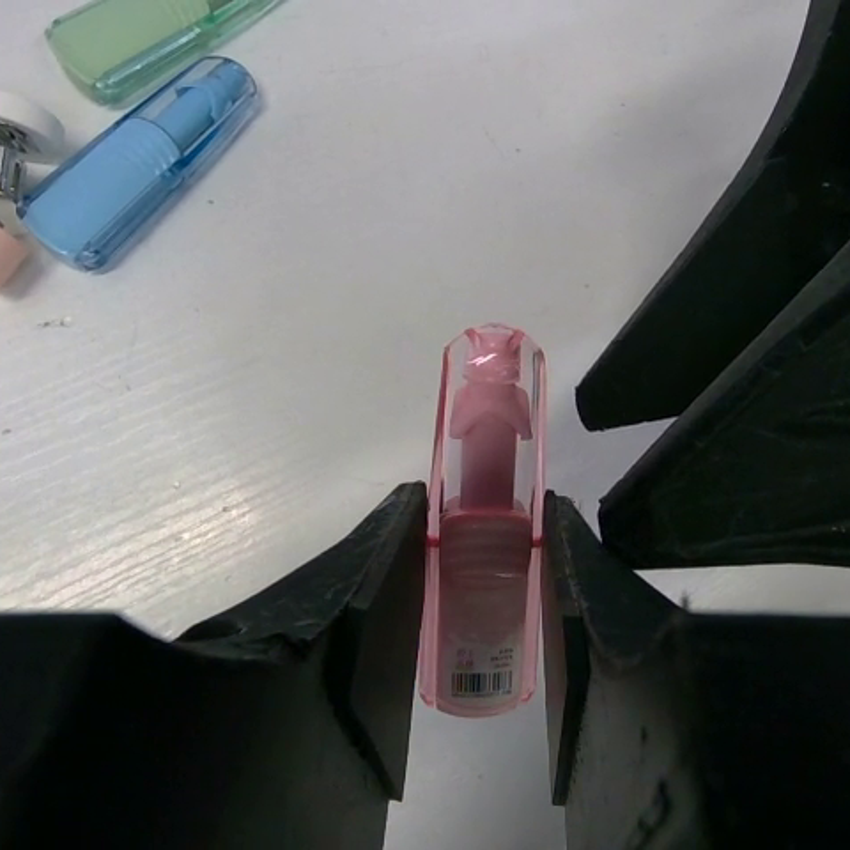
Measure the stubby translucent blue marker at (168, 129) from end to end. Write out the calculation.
True size ≈ 8.4 cm
Endpoints: (49, 249), (235, 63)
Size in the image = √((235 − 49)² + (249 − 63)²) = 263 px
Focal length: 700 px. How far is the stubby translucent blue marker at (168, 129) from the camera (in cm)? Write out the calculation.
Depth = focal length × true size / size in the image = 700 × 8.4 / 263 = 22.4 cm
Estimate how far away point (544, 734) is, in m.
0.23
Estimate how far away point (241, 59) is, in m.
0.24
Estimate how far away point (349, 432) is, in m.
0.23
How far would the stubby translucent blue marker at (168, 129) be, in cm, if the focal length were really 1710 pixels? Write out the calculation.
Depth = focal length × true size / size in the image = 1710 × 8.4 / 263 = 54.6 cm
